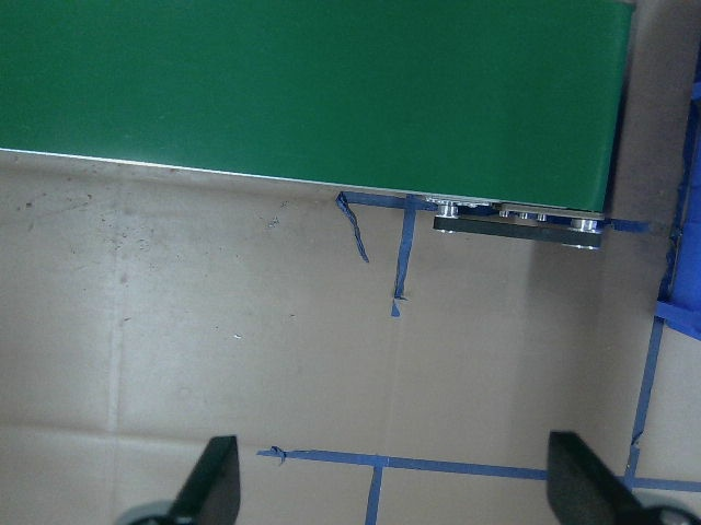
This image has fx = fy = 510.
closer one? point (65, 116) / point (85, 186)
Point (65, 116).

closer one? point (451, 259) / point (514, 56)
Point (514, 56).

closer one? point (211, 327) / point (623, 15)
Point (623, 15).

